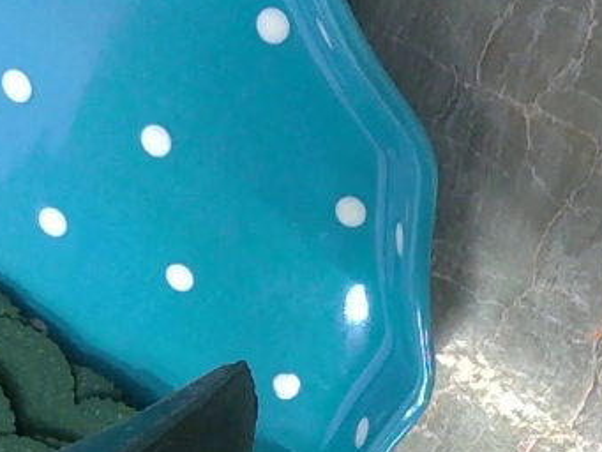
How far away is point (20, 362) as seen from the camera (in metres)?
0.212

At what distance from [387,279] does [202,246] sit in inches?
1.85

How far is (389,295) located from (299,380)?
3.7cm

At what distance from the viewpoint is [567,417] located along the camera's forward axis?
0.183 metres

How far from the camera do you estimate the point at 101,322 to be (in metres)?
0.210

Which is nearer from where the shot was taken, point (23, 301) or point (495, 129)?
point (495, 129)

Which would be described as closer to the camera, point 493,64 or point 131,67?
point 493,64

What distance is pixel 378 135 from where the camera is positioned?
0.534 feet

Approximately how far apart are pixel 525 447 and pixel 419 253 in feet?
0.229

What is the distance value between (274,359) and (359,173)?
54 mm

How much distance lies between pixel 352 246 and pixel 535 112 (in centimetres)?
5.2

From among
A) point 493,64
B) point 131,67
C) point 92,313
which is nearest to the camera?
point 493,64

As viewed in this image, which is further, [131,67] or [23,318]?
[23,318]

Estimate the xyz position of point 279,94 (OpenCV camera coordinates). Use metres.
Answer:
(-0.004, -0.029, 0.175)

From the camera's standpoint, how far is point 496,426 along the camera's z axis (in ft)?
0.625

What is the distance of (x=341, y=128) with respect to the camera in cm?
17.2

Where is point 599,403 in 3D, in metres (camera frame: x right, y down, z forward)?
(0.074, 0.044, 0.179)

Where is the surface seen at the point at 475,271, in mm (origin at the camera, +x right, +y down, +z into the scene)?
(42, 11, 181)

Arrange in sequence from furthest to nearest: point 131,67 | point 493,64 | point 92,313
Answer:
point 92,313 → point 131,67 → point 493,64

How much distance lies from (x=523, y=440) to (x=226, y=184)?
0.098m

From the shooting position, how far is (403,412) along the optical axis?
6.70 inches

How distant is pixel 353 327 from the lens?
185 millimetres

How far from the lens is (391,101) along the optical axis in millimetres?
151
